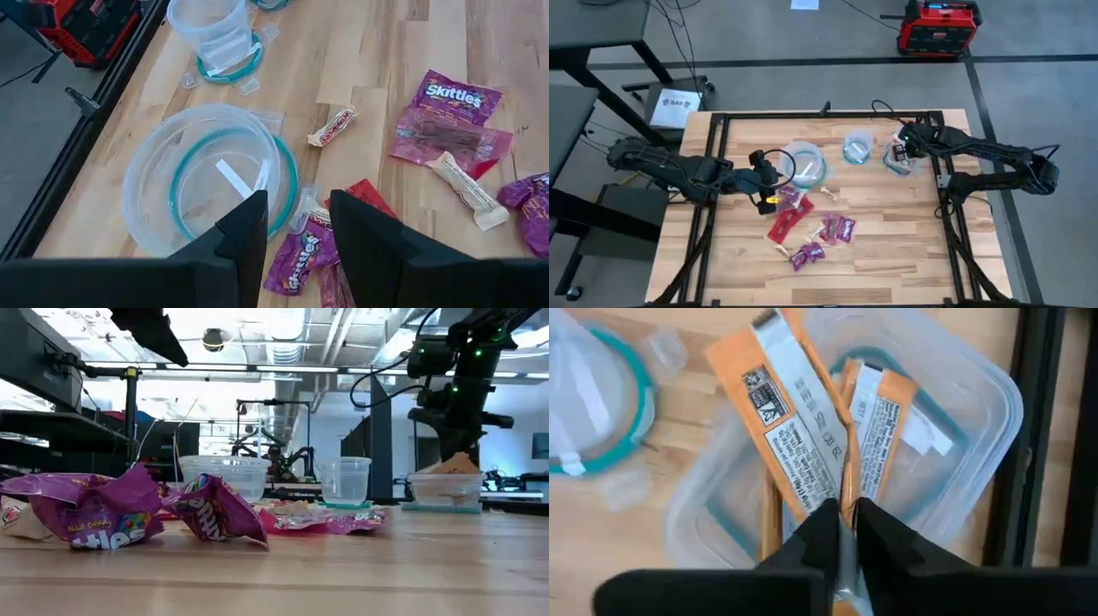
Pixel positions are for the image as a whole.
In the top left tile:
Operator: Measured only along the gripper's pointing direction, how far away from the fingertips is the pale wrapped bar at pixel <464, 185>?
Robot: The fingertips would come level with the pale wrapped bar at pixel <464, 185> after a forward move of 0.16 m.
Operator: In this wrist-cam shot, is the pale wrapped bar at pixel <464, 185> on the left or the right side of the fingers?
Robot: For alignment with the pale wrapped bar at pixel <464, 185>, the direction of travel is right.
